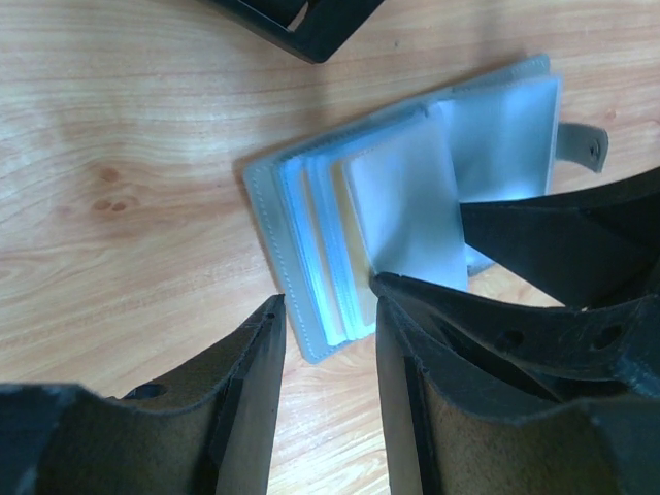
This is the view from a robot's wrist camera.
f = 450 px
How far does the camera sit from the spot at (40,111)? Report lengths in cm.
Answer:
About 13.6 cm
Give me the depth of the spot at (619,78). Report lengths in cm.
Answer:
About 25.9 cm
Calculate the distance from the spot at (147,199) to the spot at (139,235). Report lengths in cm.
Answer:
About 1.4 cm
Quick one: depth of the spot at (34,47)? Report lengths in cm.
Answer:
About 13.1 cm
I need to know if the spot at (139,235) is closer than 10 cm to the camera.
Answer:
No
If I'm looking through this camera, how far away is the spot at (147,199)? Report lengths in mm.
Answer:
About 159 mm
